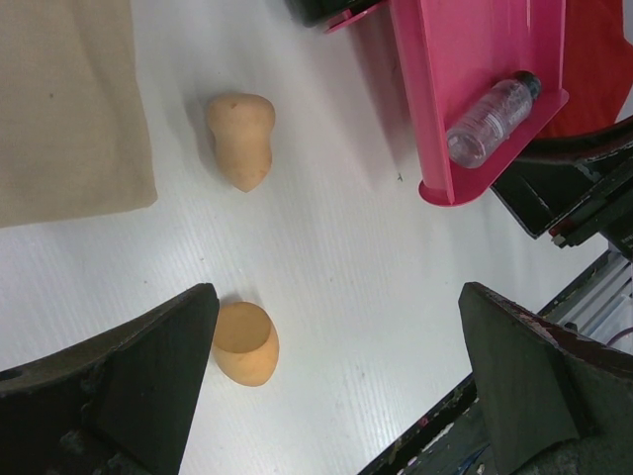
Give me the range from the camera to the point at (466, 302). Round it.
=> 14 centimeters.
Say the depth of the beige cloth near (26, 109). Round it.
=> 19 centimeters.
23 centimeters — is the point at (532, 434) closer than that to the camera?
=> Yes.
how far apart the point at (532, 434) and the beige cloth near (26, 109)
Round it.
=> 23 centimeters.
